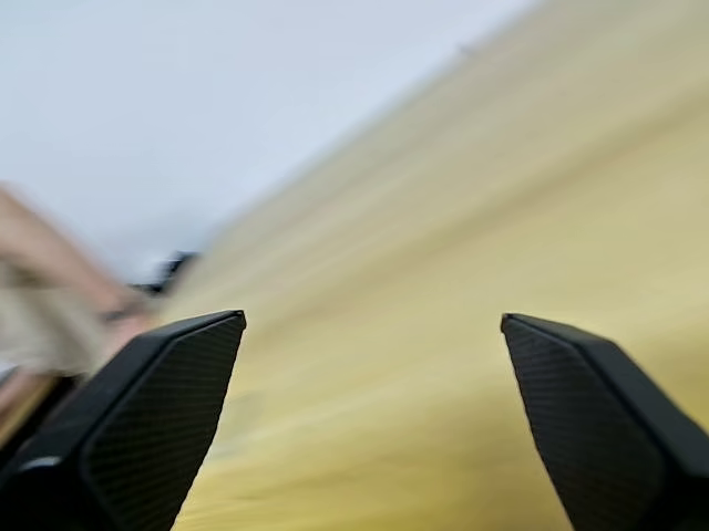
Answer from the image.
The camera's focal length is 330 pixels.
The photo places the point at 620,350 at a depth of 7 centimetres.
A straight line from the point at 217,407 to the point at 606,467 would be 8 centimetres long.
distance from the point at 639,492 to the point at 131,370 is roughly 8 centimetres
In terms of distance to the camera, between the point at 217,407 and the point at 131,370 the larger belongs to the point at 217,407.
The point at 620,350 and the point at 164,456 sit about 9 centimetres from each other.
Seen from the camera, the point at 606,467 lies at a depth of 6 centimetres.
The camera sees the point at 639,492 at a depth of 5 centimetres.
